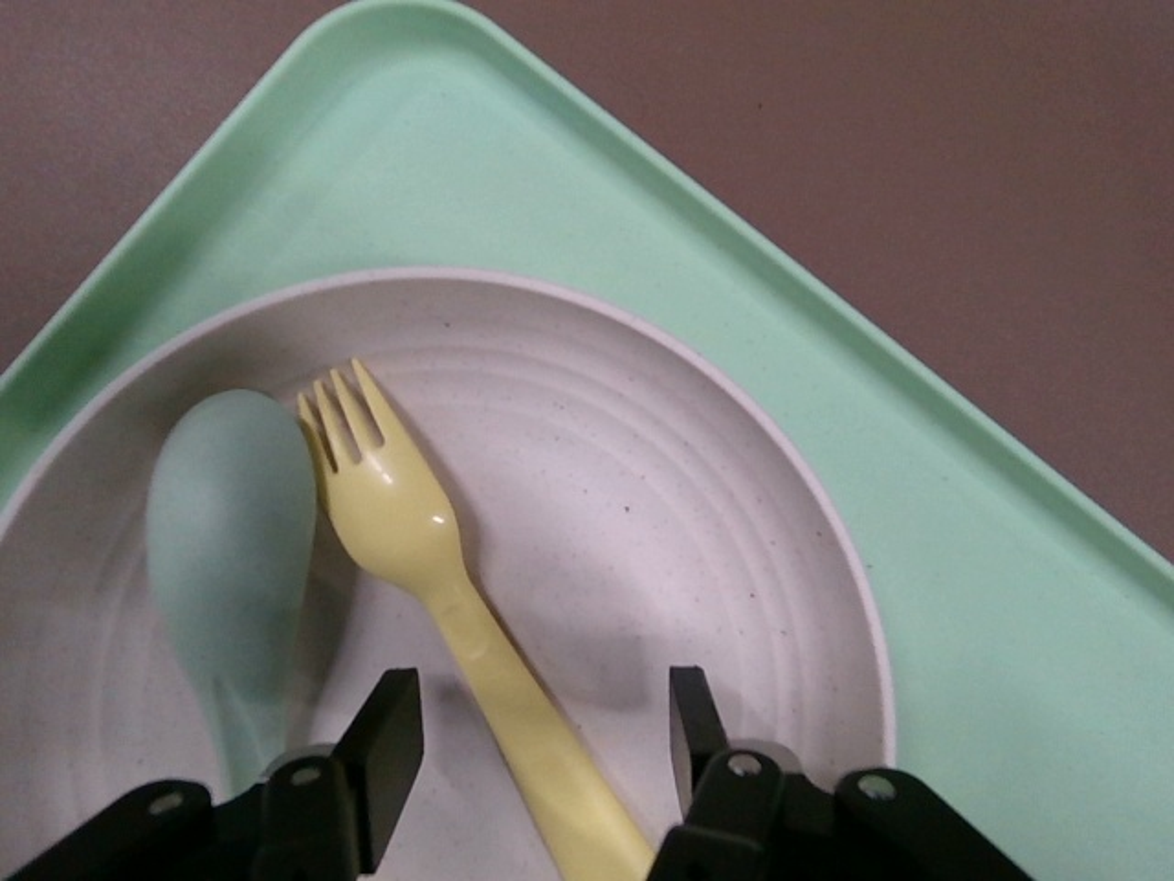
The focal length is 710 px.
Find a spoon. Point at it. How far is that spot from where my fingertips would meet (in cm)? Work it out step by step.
Where the fingertips would meet: at (544, 702), depth: about 16.4 cm
Spoon: at (230, 496), depth: about 14.6 cm
Ahead = object depth - fingertip depth = 14.6 - 16.4 = -1.8 cm
Right of the fingertips: about -6.4 cm
Down from the fingertips: about -4.9 cm
Straight-line distance = sqrt(ahead^2 + right^2 + down^2) = sqrt((-1.8)^2 + (-6.4)^2 + (-4.9)^2) = 8.3 cm
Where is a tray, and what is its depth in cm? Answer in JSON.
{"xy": [406, 138], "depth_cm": 18.4}
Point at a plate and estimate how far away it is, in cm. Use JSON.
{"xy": [650, 531], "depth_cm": 17.4}
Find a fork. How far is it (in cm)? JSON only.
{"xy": [389, 509], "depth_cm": 15.7}
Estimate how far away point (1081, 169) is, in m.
0.192
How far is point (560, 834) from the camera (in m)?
0.162
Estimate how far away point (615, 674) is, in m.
0.174
